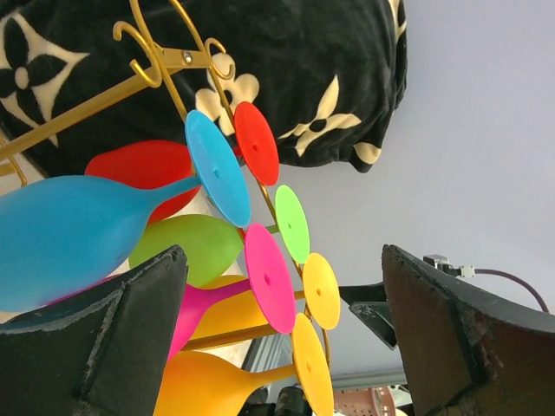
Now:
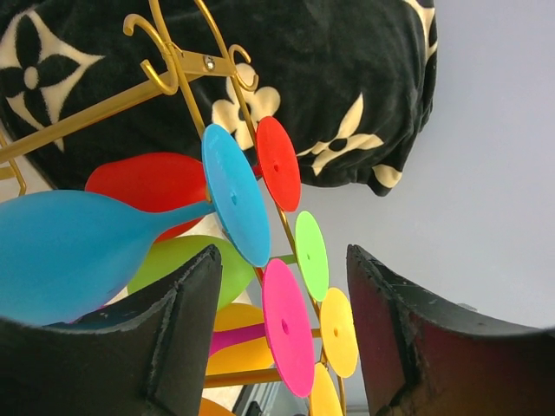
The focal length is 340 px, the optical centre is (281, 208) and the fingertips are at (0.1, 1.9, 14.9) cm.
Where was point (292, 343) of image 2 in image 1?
[274, 293]
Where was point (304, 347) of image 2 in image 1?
[286, 297]
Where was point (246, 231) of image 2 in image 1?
[228, 199]
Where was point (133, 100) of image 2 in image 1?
[121, 95]
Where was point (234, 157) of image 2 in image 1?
[214, 137]
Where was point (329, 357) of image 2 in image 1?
[312, 312]
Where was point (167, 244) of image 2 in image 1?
[164, 223]
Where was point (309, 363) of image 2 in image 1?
[290, 311]
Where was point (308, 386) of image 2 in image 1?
[289, 326]
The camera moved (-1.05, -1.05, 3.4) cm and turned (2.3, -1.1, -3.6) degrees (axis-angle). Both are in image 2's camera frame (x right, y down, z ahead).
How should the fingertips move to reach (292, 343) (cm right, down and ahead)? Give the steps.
In image 1: (274, 293)
Lens distortion: small
Corrected for the turn = (274, 293) rotated by (-2.3, 1.1, 3.6) degrees = (275, 307)
Parallax in y = 307 - 343 = -36 px
Pixels from centre = 307 - 208 = 99 px
Depth = (focal length × move down - pixels from centre × move ahead) / parallax = (340 × (-1.05) - 99 × 3.4) / (-36) = (-357 - 336.6) / (-36) = -693.6 / (-36) = 19.3 cm
Right of the camera = (x - centre x) × depth / focal length = (292 - 281) × 19.3 / 340 = 0.6 cm
Down from the camera = (y - centre y) × depth / focal length = (343 - 208) × 19.3 / 340 = 7.7 cm
Offset = (right, down, depth) - fingertips = (0.6, 7.7, 19.3) - (0.1, 1.9, 14.9) = (0.5, 5.8, 4.4) cm
Is that point where the fingertips would close? no
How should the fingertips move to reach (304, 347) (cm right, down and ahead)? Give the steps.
In image 1: (286, 297)
Lens distortion: small
Corrected for the turn = (286, 297) rotated by (-2.3, 1.1, 3.6) degrees = (287, 312)
Parallax in y = 312 - 347 = -35 px
Pixels from centre = 312 - 208 = 104 px
Depth = (focal length × move down - pixels from centre × move ahead) / parallax = (340 × (-1.05) - 104 × 3.4) / (-35) = (-357 - 353.6) / (-35) = -710.6 / (-35) = 20.3 cm
Right of the camera = (x - centre x) × depth / focal length = (304 - 281) × 20.3 / 340 = 1.4 cm
Down from the camera = (y - centre y) × depth / focal length = (347 - 208) × 20.3 / 340 = 8.3 cm
Offset = (right, down, depth) - fingertips = (1.4, 8.3, 20.3) - (0.1, 1.9, 14.9) = (1.3, 6.4, 5.4) cm
Is that point where the fingertips would close? no
